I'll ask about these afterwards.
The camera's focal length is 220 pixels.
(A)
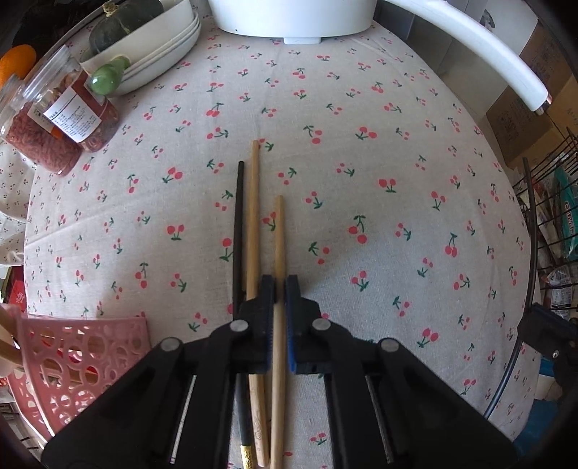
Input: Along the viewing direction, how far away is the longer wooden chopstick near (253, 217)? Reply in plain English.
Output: The camera is 13.6 cm from the longer wooden chopstick near (253, 217).
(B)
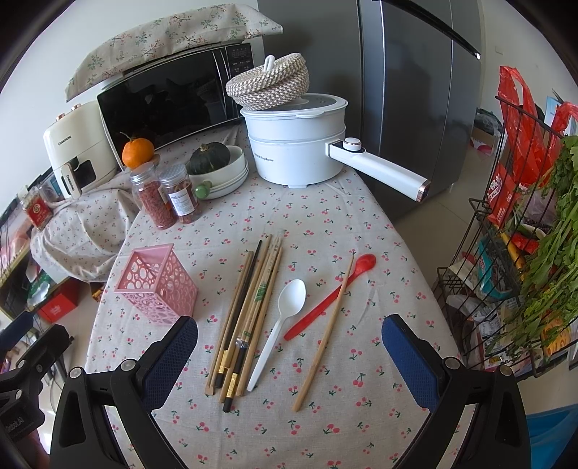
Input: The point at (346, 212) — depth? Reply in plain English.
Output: The camera is 41.6 cm from the point at (346, 212).
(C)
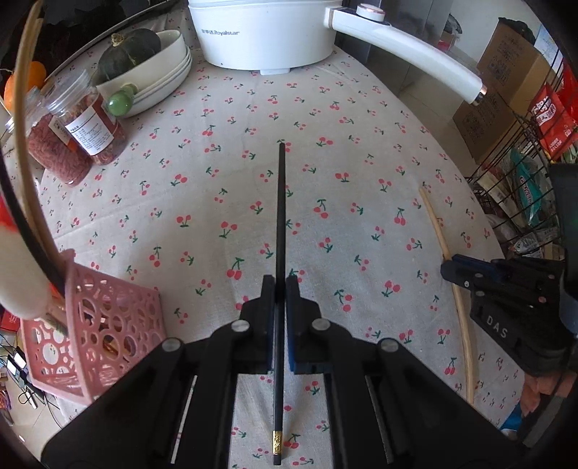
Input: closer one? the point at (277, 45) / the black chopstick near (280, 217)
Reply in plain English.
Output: The black chopstick near (280, 217), it seems.
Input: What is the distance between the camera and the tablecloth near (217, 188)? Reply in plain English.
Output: 19.4 cm, roughly.
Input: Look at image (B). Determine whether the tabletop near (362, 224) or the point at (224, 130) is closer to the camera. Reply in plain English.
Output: The closer one is the tabletop near (362, 224).
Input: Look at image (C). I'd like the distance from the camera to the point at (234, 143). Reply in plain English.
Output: Roughly 21.2 cm.
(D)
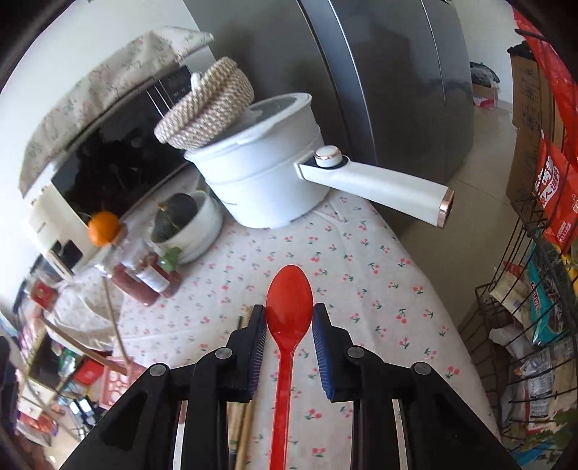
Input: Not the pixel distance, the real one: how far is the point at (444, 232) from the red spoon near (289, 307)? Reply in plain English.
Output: Looks like 68.9 cm.
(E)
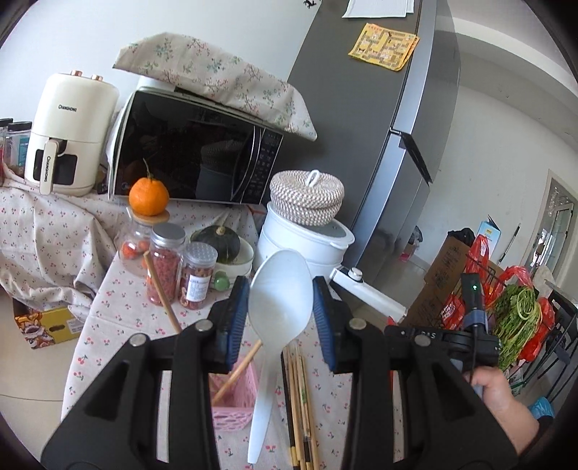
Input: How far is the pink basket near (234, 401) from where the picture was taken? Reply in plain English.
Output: 22.7 cm or so.
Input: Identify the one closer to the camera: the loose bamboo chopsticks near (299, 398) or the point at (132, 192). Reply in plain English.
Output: Should be the loose bamboo chopsticks near (299, 398).
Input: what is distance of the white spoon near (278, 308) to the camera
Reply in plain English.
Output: Looks like 13.2 cm.
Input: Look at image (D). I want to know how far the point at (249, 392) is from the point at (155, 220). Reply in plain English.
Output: About 43.2 cm apart.
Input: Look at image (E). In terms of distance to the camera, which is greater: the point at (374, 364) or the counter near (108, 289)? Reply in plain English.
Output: the counter near (108, 289)
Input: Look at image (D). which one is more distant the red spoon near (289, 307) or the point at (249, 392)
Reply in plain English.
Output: The red spoon near (289, 307) is further away.
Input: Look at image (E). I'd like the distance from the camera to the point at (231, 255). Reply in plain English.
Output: Maybe 46.5 cm.
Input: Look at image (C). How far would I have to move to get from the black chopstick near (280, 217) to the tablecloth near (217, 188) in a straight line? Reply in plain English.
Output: Close to 8.6 cm.
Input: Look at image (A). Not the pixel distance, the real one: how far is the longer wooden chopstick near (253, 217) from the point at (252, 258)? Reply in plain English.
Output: Just about 2.5 cm.
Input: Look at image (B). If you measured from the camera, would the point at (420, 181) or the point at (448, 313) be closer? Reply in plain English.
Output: That's the point at (420, 181).
